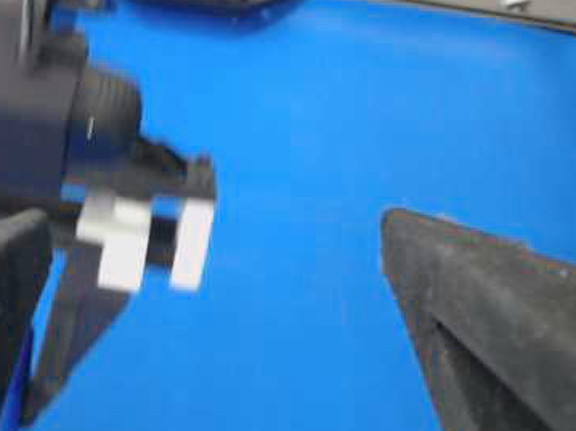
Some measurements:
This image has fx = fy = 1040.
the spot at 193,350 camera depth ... 0.497 m
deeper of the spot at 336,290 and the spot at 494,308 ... the spot at 336,290
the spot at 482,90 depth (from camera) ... 0.728 m
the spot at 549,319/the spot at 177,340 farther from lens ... the spot at 177,340
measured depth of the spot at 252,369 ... 0.495 m
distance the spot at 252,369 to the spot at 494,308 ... 0.390 m
